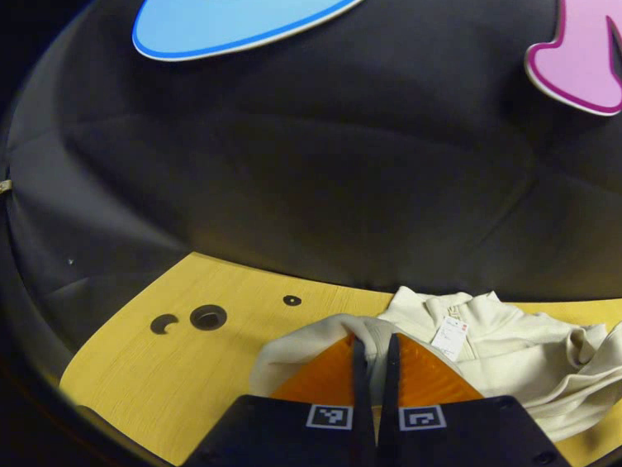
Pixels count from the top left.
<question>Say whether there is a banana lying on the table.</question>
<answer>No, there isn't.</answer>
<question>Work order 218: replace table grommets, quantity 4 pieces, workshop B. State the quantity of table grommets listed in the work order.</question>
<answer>The work order lists 4 pieces.</answer>
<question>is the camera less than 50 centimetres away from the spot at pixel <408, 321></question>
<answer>Yes</answer>
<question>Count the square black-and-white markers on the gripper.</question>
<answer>There are two square markers on the gripper.</answer>
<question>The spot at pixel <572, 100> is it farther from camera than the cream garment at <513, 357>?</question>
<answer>No</answer>
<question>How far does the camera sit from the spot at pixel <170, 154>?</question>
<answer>The z-distance from the camera to the spot at pixel <170, 154> is 26.5 centimetres.</answer>
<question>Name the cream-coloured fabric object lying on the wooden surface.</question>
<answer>A garment.</answer>
